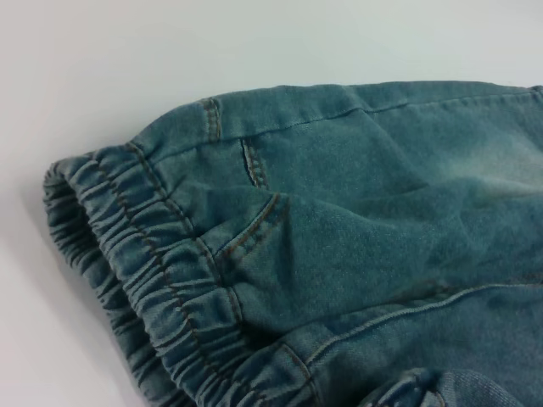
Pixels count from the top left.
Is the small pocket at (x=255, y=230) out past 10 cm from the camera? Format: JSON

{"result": true}

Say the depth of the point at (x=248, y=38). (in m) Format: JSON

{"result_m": 0.391}

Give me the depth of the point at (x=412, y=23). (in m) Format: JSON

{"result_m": 0.518}

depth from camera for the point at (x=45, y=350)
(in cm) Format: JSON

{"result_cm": 21.4}

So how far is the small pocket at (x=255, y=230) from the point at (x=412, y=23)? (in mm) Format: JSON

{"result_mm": 362}

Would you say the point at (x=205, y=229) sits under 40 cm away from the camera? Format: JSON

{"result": true}

